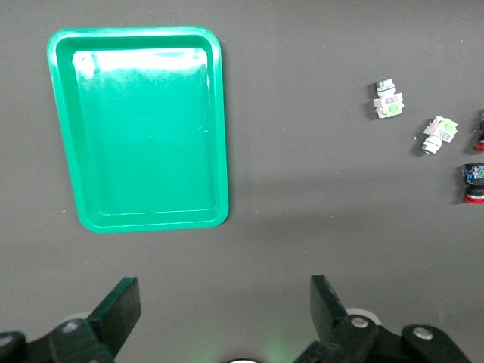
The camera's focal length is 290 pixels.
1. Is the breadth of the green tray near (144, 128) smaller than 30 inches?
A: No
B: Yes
B
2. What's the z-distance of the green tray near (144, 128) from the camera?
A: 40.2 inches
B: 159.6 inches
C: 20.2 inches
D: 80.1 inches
C
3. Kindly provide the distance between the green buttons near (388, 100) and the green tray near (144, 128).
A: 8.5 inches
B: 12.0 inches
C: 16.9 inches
C
